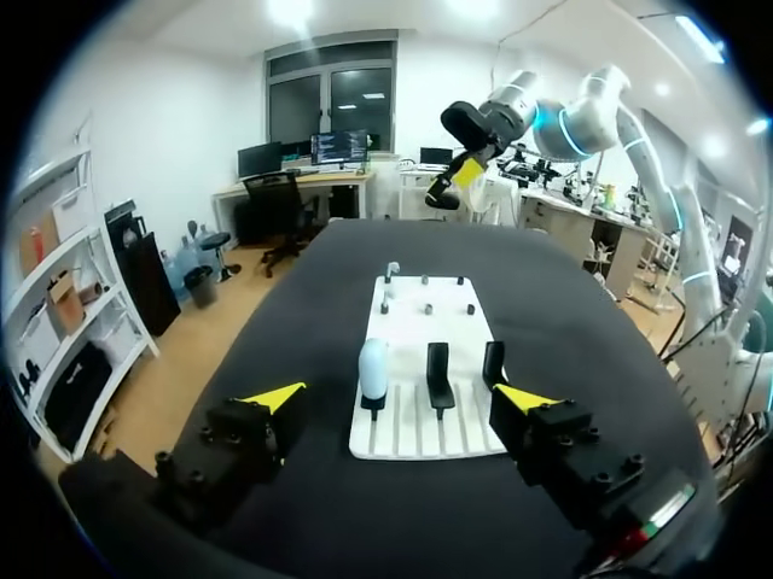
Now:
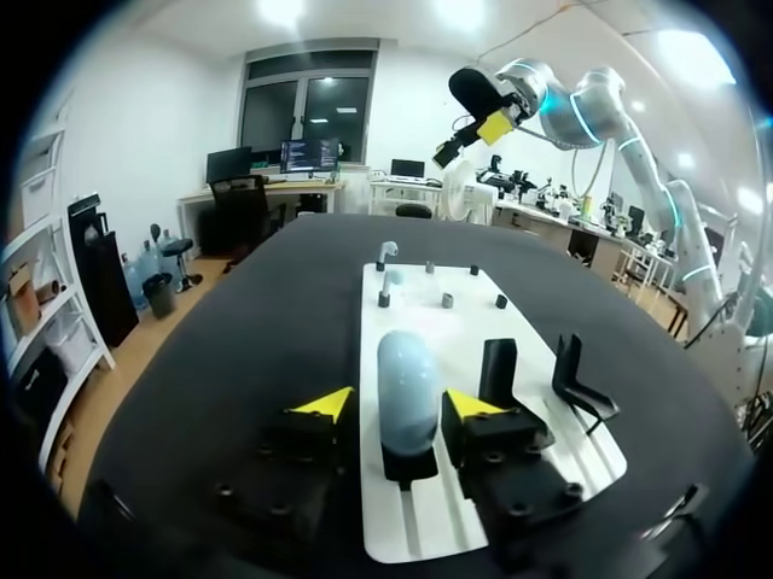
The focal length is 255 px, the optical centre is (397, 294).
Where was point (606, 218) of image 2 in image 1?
[632, 207]
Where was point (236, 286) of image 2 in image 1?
[283, 295]
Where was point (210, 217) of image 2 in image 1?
[245, 210]
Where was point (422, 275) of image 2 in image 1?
[419, 286]
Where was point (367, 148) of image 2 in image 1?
[396, 137]
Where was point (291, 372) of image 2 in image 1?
[323, 356]
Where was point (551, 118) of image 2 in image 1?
[542, 135]
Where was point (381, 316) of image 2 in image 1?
[381, 320]
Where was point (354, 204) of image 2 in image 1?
[386, 192]
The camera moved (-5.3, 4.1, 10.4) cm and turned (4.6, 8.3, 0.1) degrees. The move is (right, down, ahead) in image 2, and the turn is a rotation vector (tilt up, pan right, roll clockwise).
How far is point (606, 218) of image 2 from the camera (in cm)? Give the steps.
Match in image 1: (632, 207)
Lens distortion: too large to triangulate
Estimated depth ≈ 146.4 cm
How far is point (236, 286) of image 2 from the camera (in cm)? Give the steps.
Match in image 1: (283, 295)
Lens distortion: too large to triangulate
Estimated depth ≈ 25.1 cm
